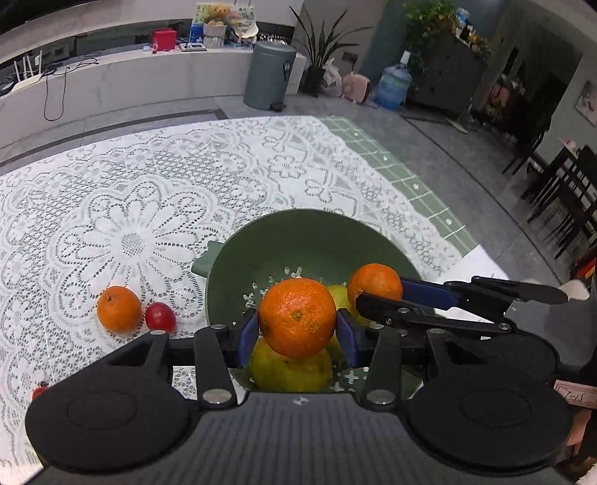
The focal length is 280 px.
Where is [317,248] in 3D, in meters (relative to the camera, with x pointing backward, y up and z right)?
(-0.302, 0.000, 0.019)

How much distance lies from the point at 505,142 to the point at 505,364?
209.35 inches

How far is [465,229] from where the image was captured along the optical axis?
1.618 ft

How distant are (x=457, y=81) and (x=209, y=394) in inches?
135.65

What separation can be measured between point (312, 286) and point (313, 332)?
0.087ft

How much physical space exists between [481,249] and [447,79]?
2806 mm

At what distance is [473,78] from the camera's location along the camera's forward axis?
2.366m

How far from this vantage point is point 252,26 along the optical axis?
1.366 meters

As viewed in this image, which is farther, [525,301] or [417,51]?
[417,51]

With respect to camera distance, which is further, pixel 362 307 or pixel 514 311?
pixel 362 307

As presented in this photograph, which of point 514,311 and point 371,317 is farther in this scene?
point 371,317

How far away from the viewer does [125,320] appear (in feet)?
0.683

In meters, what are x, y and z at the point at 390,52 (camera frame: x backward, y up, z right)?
(-2.039, 1.854, 0.854)

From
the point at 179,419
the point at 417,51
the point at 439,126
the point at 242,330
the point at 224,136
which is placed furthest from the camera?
the point at 439,126

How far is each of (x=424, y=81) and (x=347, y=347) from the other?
2898 millimetres

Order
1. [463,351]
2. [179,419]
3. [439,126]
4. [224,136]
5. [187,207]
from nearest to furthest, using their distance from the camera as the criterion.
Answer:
1. [179,419]
2. [463,351]
3. [187,207]
4. [224,136]
5. [439,126]

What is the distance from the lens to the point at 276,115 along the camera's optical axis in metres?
1.517

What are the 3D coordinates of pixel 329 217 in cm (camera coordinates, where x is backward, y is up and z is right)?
(-28.1, 3.2, 3.0)

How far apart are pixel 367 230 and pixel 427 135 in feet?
7.506

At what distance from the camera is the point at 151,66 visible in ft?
3.717

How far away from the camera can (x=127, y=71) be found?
106.9 cm

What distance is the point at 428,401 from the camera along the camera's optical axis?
2.13 inches

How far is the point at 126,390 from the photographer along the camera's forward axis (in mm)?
54
